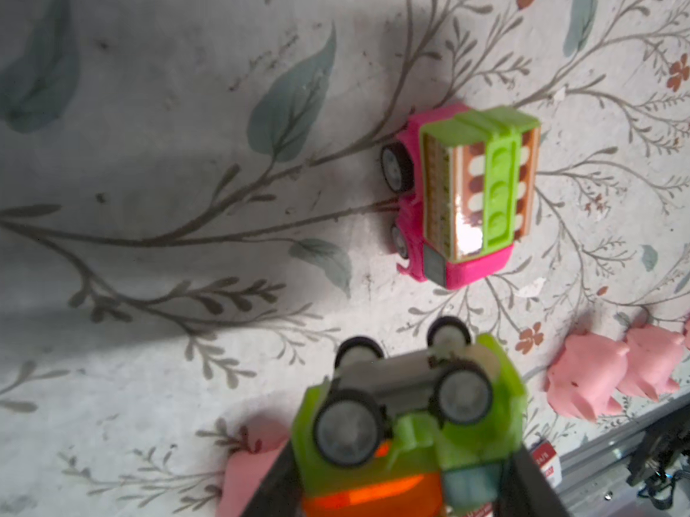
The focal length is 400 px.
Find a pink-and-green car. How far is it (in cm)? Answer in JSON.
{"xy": [460, 159], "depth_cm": 8.3}
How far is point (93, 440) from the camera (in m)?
0.105
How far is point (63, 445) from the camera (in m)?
0.102
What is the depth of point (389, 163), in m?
0.107
